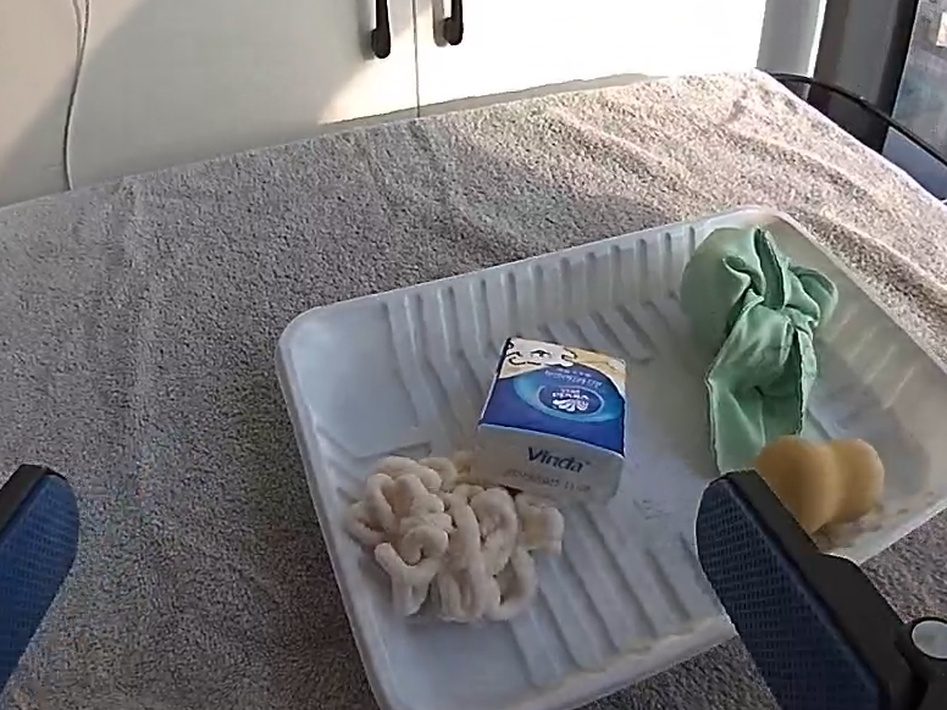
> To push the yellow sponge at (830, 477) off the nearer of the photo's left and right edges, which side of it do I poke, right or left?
left
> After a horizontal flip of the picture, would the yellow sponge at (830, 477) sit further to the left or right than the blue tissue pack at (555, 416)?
left
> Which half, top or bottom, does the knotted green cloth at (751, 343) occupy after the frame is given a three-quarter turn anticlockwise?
bottom
